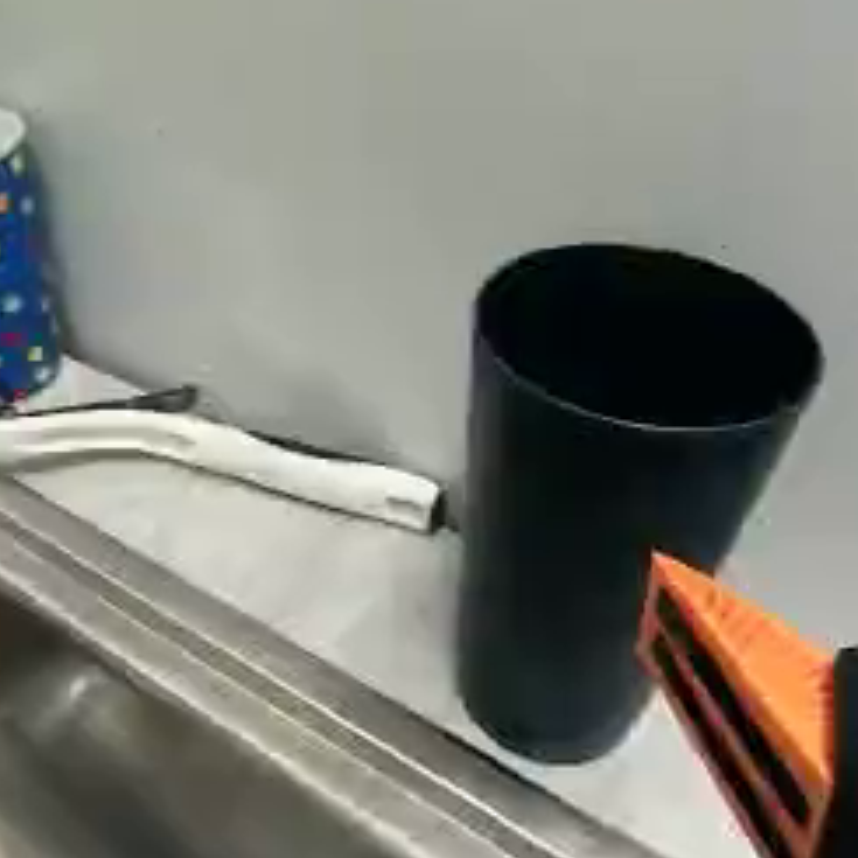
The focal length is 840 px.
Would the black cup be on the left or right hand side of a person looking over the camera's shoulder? right
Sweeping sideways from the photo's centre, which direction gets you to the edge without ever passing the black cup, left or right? left
